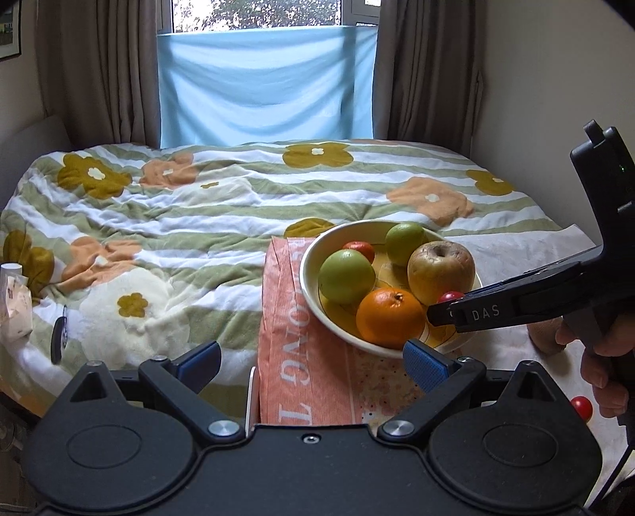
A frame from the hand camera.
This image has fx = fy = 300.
> What's the distance between the bed @ x=238, y=206 and the point at x=364, y=459?
1) 140.5 cm
2) 85.4 cm
2
> Report the depth value at the bed @ x=238, y=206.
1) 84.1 cm
2) 41.1 cm
1
> i need the depth for the point at x=193, y=104
1) 250.8 cm
2) 127.4 cm
2
